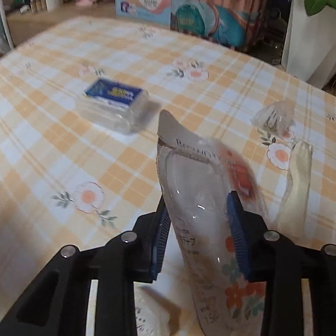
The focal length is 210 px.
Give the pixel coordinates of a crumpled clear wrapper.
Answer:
(274,115)

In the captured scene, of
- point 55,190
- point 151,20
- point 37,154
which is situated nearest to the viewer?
point 55,190

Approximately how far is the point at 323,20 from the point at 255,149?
28.0 centimetres

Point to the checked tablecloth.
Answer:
(33, 148)

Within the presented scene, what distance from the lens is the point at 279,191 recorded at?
185mm

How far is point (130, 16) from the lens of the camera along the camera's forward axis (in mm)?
515

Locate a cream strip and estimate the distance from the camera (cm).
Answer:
[297,181], 17.4 cm

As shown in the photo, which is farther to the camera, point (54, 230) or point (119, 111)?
point (119, 111)

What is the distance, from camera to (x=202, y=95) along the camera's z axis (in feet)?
0.850

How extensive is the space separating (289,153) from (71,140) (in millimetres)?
253

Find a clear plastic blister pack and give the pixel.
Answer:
(196, 175)

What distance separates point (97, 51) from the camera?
12.80 inches

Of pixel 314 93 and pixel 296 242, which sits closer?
pixel 296 242

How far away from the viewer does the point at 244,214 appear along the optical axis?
0.309 ft

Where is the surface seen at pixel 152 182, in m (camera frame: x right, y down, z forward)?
(-0.015, 0.013, 0.190)

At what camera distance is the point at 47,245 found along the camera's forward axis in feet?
0.503

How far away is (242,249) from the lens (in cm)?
7.8

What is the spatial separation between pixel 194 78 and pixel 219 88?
0.041 m

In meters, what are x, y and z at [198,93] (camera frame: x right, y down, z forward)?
(0.039, -0.099, 0.260)

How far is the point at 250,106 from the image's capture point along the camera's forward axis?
251mm

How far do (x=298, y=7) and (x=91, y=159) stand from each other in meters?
0.419
